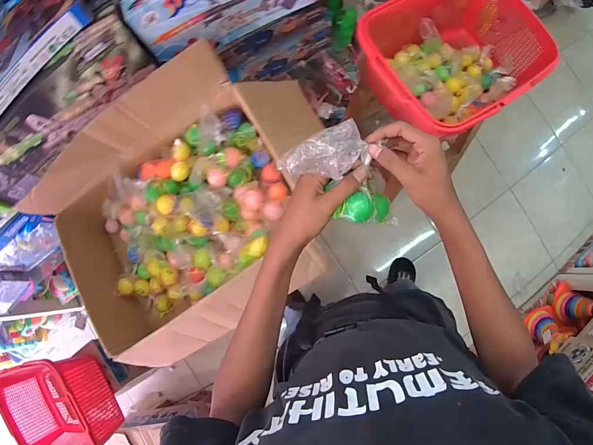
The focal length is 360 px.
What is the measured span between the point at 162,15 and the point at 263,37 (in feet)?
1.115

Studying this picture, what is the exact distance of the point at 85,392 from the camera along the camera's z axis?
75.7cm

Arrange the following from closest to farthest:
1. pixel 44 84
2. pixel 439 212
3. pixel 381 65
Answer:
pixel 439 212 < pixel 44 84 < pixel 381 65

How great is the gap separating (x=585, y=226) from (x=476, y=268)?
1.479 m

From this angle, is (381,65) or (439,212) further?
(381,65)

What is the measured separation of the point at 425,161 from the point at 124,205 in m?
0.584

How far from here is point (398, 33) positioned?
32.12 inches

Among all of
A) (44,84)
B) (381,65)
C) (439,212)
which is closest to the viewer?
(439,212)

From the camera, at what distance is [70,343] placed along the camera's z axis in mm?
1514

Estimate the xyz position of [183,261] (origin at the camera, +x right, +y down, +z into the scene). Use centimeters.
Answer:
(-22.6, 7.9, 69.7)

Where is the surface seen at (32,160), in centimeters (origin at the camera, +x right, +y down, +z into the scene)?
(-52.4, -10.5, 56.3)

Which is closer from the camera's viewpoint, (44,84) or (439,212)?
(439,212)

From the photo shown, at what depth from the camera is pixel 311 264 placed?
2.122ft

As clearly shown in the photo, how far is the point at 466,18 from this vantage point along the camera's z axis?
723mm

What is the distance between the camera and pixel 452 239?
0.392 metres

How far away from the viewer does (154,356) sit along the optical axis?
612 millimetres

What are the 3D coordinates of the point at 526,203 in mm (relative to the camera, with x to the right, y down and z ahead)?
(1004, -71, 1363)

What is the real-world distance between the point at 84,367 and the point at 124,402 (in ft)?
2.640

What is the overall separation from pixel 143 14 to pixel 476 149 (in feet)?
4.550

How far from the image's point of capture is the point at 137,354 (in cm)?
59.7

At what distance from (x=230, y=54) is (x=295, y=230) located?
53.0 cm

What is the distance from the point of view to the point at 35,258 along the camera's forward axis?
943 mm
